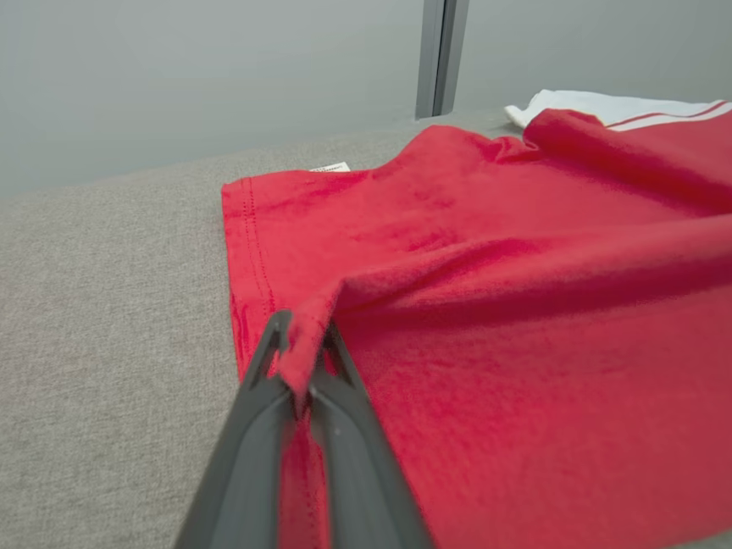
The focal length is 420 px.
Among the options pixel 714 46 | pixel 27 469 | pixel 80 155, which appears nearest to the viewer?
pixel 27 469

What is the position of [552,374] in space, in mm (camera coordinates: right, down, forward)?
(68, 37, 159)

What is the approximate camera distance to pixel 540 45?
2.147 ft

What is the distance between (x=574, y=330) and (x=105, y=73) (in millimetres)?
577

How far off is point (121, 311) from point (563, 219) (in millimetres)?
226

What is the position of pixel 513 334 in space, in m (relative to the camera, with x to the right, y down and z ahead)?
(0.058, 0.024, 0.171)

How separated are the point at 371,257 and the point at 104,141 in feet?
1.671

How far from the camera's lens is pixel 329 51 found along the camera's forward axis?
55.9 cm

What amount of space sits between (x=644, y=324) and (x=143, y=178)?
0.321 meters

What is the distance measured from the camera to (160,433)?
13.9 centimetres

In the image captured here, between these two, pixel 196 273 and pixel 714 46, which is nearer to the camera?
pixel 196 273

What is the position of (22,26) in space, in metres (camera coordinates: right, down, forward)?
(-0.388, -0.285, 0.422)

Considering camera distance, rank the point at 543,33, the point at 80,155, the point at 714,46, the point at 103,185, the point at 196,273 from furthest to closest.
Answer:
the point at 714,46, the point at 543,33, the point at 80,155, the point at 103,185, the point at 196,273

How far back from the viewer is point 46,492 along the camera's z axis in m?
0.122

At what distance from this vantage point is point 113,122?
0.517 m

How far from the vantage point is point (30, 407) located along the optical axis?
14.5 cm

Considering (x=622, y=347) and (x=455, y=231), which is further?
(x=455, y=231)

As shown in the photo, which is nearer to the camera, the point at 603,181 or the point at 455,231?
the point at 455,231

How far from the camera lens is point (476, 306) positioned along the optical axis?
6.65 inches

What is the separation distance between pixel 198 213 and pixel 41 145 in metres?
0.434

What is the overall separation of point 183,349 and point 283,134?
497mm

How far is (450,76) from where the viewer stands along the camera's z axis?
2.121ft

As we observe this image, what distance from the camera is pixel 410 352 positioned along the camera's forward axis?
0.164 meters
